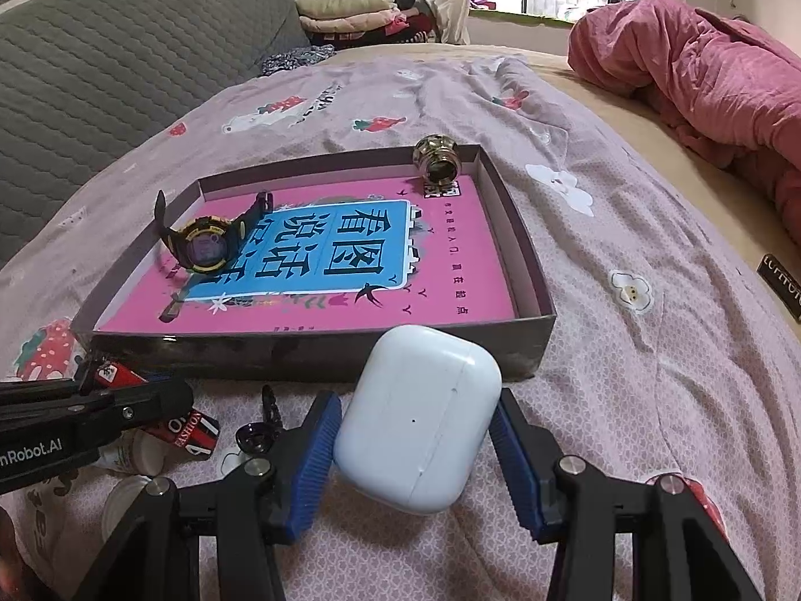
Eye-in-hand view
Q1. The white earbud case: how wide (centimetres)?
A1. 4.3 centimeters

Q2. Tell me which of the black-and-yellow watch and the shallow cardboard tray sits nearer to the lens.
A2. The shallow cardboard tray

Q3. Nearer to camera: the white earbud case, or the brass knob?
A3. The white earbud case

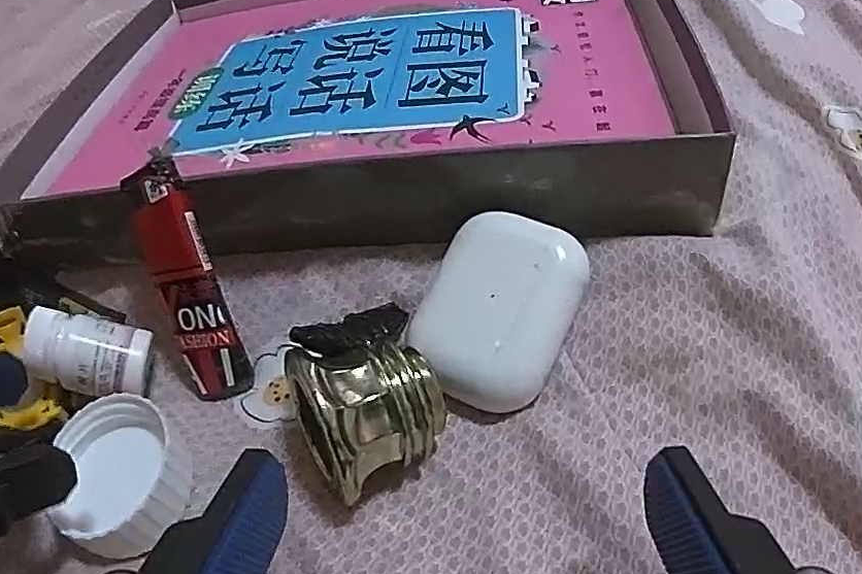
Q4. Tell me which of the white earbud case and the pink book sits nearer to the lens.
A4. The white earbud case

